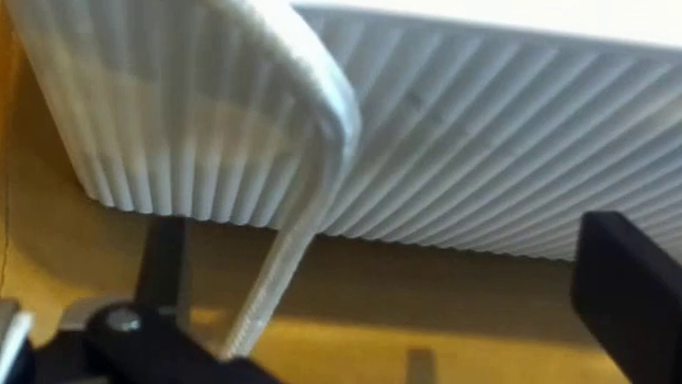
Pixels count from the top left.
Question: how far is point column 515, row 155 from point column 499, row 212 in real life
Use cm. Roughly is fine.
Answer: Looks like 5cm.

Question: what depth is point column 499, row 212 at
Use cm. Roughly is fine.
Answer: 23cm from the camera.

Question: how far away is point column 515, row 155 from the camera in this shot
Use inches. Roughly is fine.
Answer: That's 7in.

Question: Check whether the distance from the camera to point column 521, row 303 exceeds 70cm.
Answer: no

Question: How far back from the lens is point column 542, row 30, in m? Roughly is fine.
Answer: About 0.13m.

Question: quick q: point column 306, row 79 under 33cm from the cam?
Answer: yes

